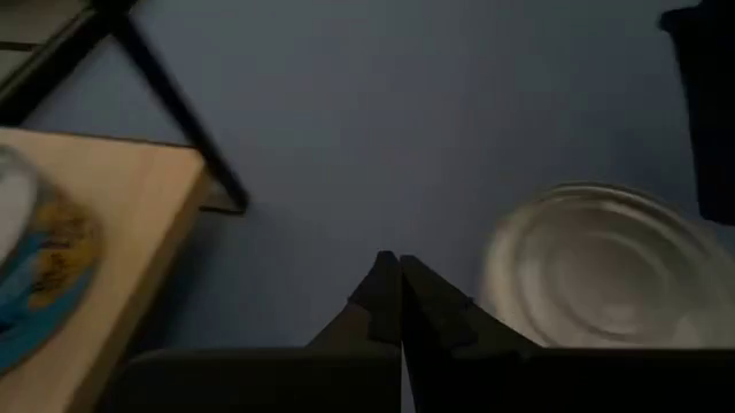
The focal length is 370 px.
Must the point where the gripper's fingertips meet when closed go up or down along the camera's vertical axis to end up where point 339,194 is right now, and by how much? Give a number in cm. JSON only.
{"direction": "up", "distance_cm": 2.7}

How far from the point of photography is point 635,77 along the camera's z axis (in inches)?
9.08

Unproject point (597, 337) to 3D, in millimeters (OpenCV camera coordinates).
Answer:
(78, 44, 127)

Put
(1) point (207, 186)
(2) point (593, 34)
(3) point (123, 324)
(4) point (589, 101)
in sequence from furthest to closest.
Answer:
1. (2) point (593, 34)
2. (4) point (589, 101)
3. (1) point (207, 186)
4. (3) point (123, 324)

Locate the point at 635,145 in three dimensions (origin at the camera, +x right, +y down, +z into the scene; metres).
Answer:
(0.147, -0.036, 0.203)

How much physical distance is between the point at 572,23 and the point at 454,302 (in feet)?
0.905

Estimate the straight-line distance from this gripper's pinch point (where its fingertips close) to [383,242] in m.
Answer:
0.077

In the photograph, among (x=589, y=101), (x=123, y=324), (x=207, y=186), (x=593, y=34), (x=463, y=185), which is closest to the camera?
(x=123, y=324)

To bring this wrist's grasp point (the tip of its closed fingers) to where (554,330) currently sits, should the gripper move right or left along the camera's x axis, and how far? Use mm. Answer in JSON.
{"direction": "right", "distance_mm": 53}

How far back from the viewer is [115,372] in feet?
0.438

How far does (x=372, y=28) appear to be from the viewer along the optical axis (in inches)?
11.23

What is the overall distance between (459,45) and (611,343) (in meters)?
0.214

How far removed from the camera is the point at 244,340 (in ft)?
0.548

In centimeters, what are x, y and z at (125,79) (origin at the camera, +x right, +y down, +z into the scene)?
(-18.7, -10.0, 28.2)

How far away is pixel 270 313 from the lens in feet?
0.566

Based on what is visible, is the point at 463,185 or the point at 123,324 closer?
the point at 123,324

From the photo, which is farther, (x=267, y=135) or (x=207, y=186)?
(x=267, y=135)

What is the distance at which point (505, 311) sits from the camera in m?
0.129

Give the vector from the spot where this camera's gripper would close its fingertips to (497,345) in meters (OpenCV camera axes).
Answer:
(0.010, 0.003, -0.051)

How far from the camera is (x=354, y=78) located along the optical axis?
25.6 cm

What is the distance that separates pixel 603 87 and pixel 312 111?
0.183 metres

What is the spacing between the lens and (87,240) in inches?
5.53

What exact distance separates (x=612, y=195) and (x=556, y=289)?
0.152ft

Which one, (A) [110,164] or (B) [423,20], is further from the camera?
(B) [423,20]

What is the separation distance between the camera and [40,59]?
11.13 inches

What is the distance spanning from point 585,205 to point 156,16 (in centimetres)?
37.2

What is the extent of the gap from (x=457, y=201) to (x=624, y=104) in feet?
0.404
